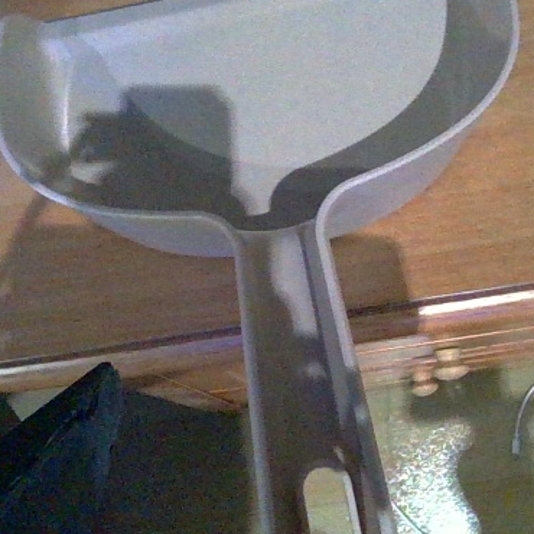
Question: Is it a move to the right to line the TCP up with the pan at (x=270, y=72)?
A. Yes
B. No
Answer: B

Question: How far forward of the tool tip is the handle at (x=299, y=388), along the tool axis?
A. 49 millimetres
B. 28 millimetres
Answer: A

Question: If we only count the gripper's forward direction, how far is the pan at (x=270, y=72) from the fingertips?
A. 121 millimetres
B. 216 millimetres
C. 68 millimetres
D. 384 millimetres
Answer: B

